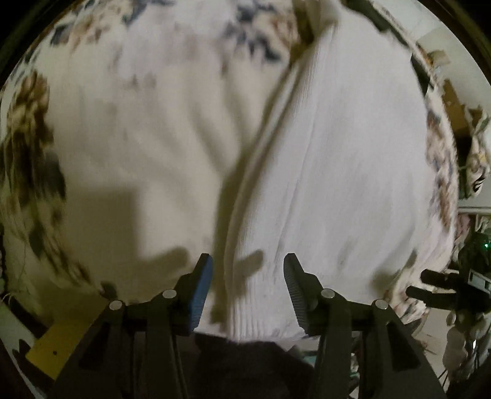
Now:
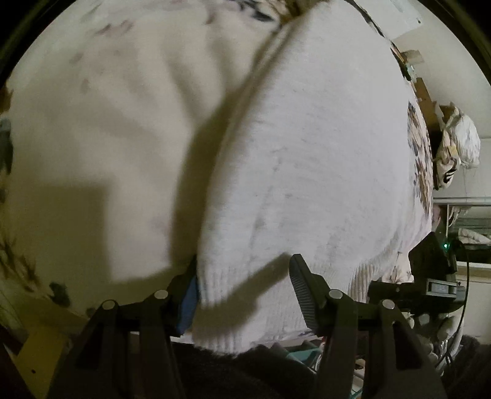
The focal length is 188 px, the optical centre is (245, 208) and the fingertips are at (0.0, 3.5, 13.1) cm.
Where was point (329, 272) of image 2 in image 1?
[338, 284]
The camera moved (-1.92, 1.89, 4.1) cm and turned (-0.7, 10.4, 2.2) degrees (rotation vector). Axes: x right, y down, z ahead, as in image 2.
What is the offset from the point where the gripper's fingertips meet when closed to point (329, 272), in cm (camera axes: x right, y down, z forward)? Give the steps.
In image 1: (338, 284)
Lens distortion: too large to triangulate
Depth by eye ≈ 15.5 cm
Right of the camera ≈ 7.7 cm
Down from the camera ≈ 5.9 cm
Offset = (right, down, depth) − fingertips = (7.7, 5.9, 15.5) − (0.0, 3.5, 13.1) = (7.7, 2.4, 2.4) cm
Between the fingers? no
